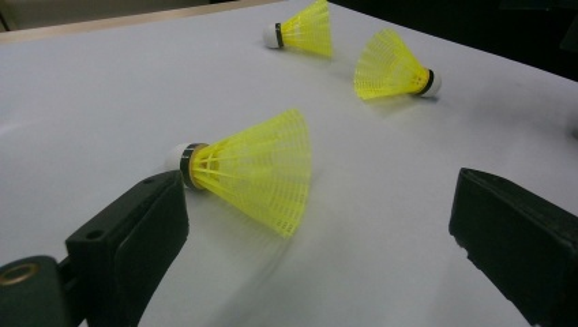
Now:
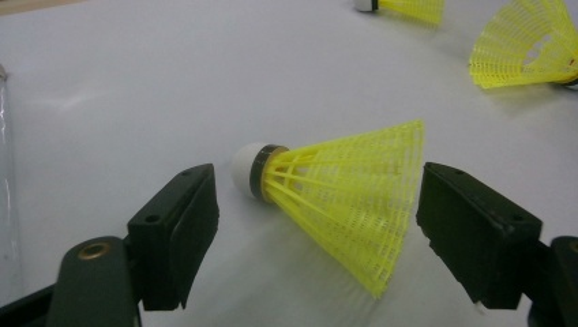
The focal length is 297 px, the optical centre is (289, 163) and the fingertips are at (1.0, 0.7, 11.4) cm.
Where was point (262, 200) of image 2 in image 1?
[193, 187]
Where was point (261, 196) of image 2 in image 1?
[191, 184]
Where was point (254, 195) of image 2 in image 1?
[186, 184]
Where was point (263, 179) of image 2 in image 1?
[191, 168]
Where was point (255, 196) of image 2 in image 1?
[187, 185]
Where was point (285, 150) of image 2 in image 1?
[206, 145]
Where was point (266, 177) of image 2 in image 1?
[193, 167]
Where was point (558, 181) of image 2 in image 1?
[414, 157]
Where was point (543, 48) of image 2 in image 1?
[398, 69]
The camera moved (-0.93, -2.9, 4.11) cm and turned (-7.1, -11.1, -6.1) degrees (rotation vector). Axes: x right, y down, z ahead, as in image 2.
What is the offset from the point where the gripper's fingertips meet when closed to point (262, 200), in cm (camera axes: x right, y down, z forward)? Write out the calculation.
Match in image 1: (193, 187)
Lens distortion: small
Without the rotation = (193, 187) rotated by (7.1, 11.1, 6.1) degrees = (254, 143)
Disparity in y = 143 - 200 = -57 px
Pixels from centre = 143 - 163 = -20 px
Depth = (focal length * move down - pixels from centre * move ahead) / disparity = (297 * (-2.9) - (-20) * 4.11) / (-57) = (-861.3 - (-82.2)) / (-57) = -779.1 / (-57) = 13.7 cm
Right of the camera = (x - centre x) * depth / focal length = (262 - 289) * 13.7 / 297 = -1.2 cm
Down from the camera = (y - centre y) * depth / focal length = (200 - 163) * 13.7 / 297 = 1.7 cm
From the fingertips = (right, down, depth) - fingertips = (-1.2, 1.7, 13.7) - (1.0, 0.7, 11.4) = (-2.2, 1.0, 2.3) cm
Is that point where the fingertips would close? no
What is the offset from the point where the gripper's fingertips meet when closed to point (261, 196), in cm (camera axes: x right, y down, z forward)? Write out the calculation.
Match in image 1: (191, 184)
Lens distortion: small
Without the rotation = (191, 184) rotated by (7.1, 11.1, 6.1) degrees = (252, 140)
Disparity in y = 140 - 196 = -56 px
Pixels from centre = 140 - 163 = -23 px
Depth = (focal length * move down - pixels from centre * move ahead) / disparity = (297 * (-2.9) - (-23) * 4.11) / (-56) = (-861.3 - (-94.53)) / (-56) = -766.77 / (-56) = 13.7 cm
Right of the camera = (x - centre x) * depth / focal length = (261 - 289) * 13.7 / 297 = -1.3 cm
Down from the camera = (y - centre y) * depth / focal length = (196 - 163) * 13.7 / 297 = 1.5 cm
From the fingertips = (right, down, depth) - fingertips = (-1.3, 1.5, 13.7) - (1.0, 0.7, 11.4) = (-2.3, 0.8, 2.3) cm
Is that point where the fingertips would close? no
